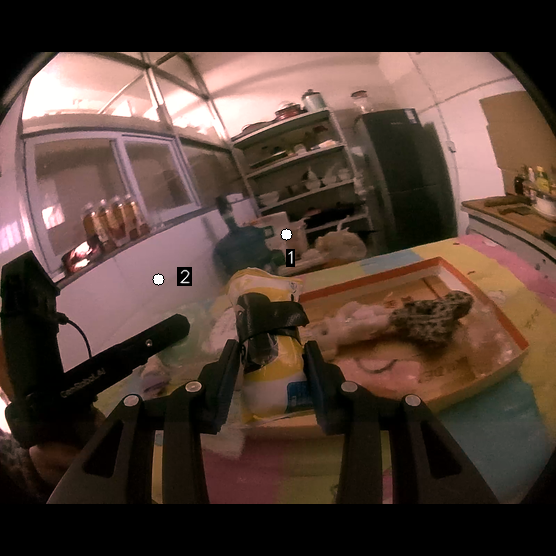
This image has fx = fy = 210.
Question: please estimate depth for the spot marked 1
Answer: roughly 1.41 m

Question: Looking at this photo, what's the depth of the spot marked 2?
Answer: roughly 0.69 m

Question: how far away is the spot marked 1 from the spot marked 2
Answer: roughly 0.93 m

